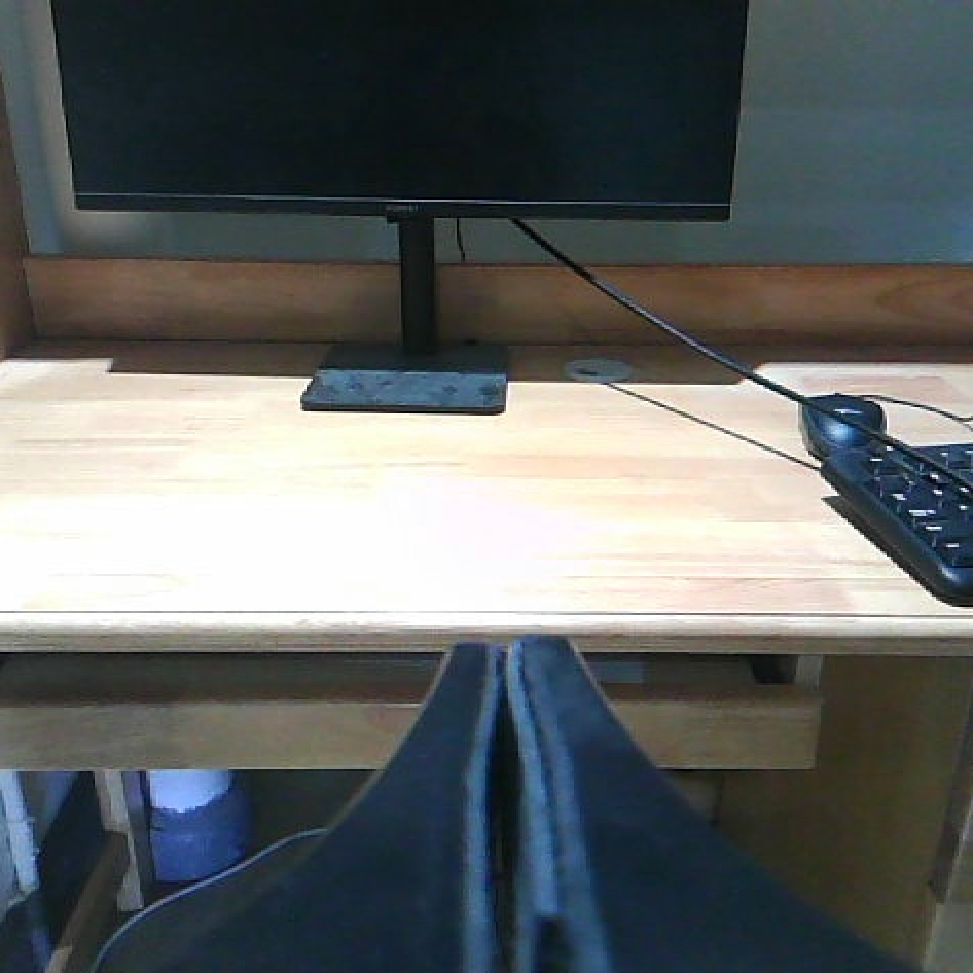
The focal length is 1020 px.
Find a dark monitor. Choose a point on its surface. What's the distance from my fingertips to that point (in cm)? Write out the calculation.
Where the fingertips would meet: pixel (513, 714), depth ≈ 12.0 cm
Dark monitor: pixel (398, 103), depth ≈ 81.2 cm
Forward = object depth − fingertip depth = 81.2 − 12.0 = 69.2 cm
Right of the fingertips ≈ -9.1 cm
Down from the fingertips ≈ -31.5 cm
Straight-line distance = √(forward² + right² + down²) = √(69.2² + (-9.1)² + (-31.5)²) = 76.6 cm
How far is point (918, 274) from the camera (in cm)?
103.5
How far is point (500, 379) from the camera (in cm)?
91.8
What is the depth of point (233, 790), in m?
1.400
